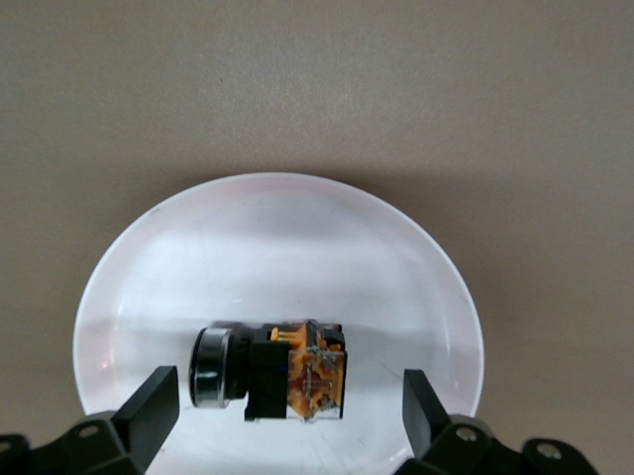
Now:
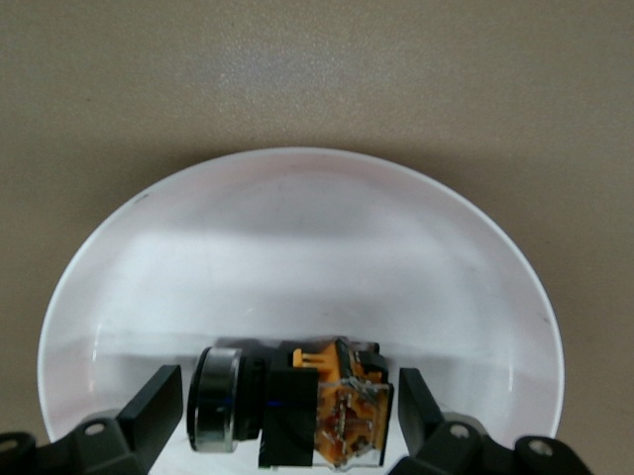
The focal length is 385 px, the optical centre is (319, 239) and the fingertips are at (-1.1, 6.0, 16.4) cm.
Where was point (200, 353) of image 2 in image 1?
[198, 332]
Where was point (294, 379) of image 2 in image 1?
[271, 349]
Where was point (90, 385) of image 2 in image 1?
[112, 359]
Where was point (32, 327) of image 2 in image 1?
[68, 316]
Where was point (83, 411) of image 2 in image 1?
[106, 381]
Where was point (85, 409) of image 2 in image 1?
[108, 379]
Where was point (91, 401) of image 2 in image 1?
[113, 372]
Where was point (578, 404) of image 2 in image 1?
[501, 369]
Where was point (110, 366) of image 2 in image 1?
[128, 344]
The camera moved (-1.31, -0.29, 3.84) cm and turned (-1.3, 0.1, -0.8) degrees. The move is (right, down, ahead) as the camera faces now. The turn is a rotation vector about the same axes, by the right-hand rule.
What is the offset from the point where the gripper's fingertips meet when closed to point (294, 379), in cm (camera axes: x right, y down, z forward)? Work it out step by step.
Match in image 1: (271, 349)
Lens distortion: small
With the camera's turn undone = (271, 349) rotated by (1.3, -0.1, 0.8) degrees = (269, 339)
Shift in y = 339 - 379 = -40 px
Pixels from centre = 339 - 239 = 100 px
Depth = (focal length · move down - pixels from centre · move ahead) / shift = (385 · (-0.29) - 100 · 3.84) / (-40) = (-111.65 - 384) / (-40) = -495.65 / (-40) = 12.4 cm
Right of the camera = (x - centre x) · depth / focal length = (294 - 319) · 12.4 / 385 = -0.8 cm
Down from the camera = (y - centre y) · depth / focal length = (379 - 239) · 12.4 / 385 = 4.5 cm
From the fingertips = (right, down, depth) - fingertips = (-0.8, 4.5, 12.4) - (-1.1, 6.0, 16.4) = (0.3, -1.5, -4.0) cm
Between the fingers? no
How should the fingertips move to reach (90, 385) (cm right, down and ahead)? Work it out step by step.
Match in image 1: (112, 359)
Lens distortion: small
With the camera's turn undone = (112, 359) rotated by (1.3, -0.1, 0.8) degrees = (111, 347)
Shift in y = 347 - 385 = -38 px
Pixels from centre = 347 - 239 = 108 px
Depth = (focal length · move down - pixels from centre · move ahead) / shift = (385 · (-0.29) - 108 · 3.84) / (-38) = (-111.65 - 414.72) / (-38) = -526.37 / (-38) = 13.9 cm
Right of the camera ≈ -8.4 cm
Down from the camera ≈ 5.4 cm
From the fingertips = (right, down, depth) - fingertips = (-8.4, 5.4, 13.9) - (-1.1, 6.0, 16.4) = (-7.3, -0.6, -2.5) cm
Between the fingers? no
